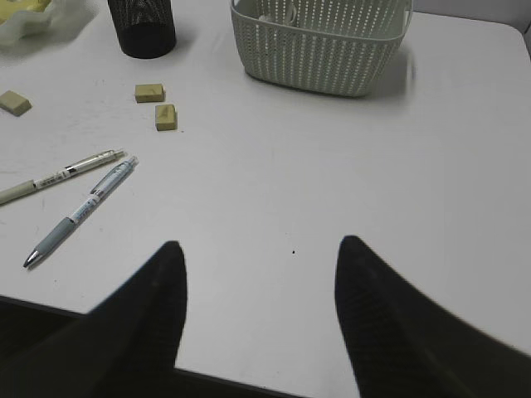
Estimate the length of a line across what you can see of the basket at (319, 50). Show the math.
Actual size ≈ 18.7 cm
Opposite edges: (237, 48), (398, 48)
Size in the image = 398 - 237 = 161 px
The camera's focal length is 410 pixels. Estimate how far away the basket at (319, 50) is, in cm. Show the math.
Depth = focal length * actual size / size in the image = 410 * 18.7 / 161 = 47.6 cm
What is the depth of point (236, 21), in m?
0.467
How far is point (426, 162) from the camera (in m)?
0.446
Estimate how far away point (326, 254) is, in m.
0.373
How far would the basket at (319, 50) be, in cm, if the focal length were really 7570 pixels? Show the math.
Depth = focal length * actual size / size in the image = 7570 * 18.7 / 161 = 879.2 cm
